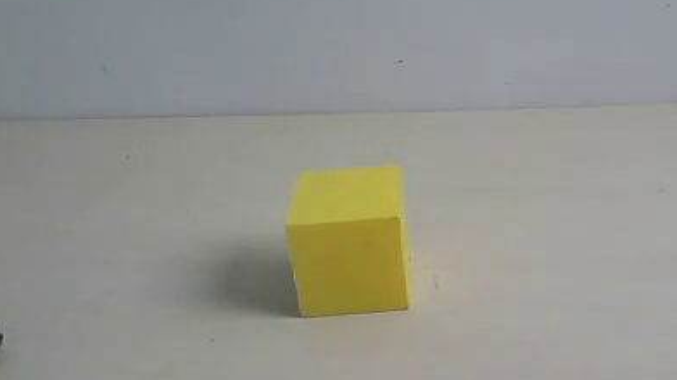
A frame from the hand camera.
**Quick one: is the cube under 0.02 m wide? Reply YES or NO.**
NO

**Report the depth value at the cube.**
0.416 m

